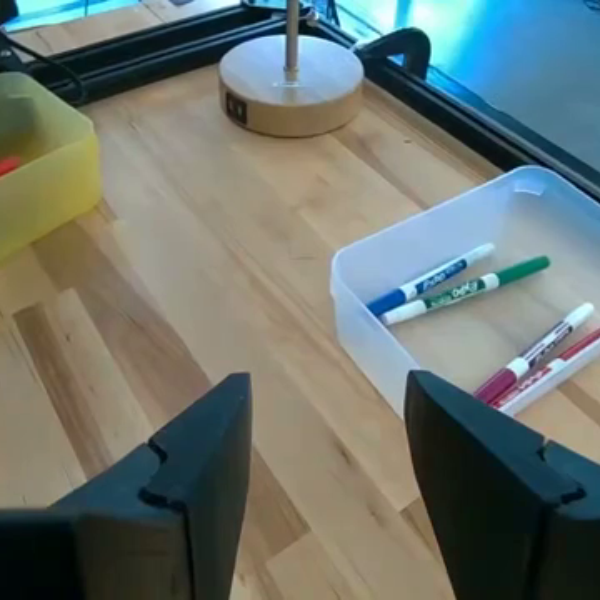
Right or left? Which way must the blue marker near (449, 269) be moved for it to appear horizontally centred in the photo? Left
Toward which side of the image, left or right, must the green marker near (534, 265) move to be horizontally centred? Left
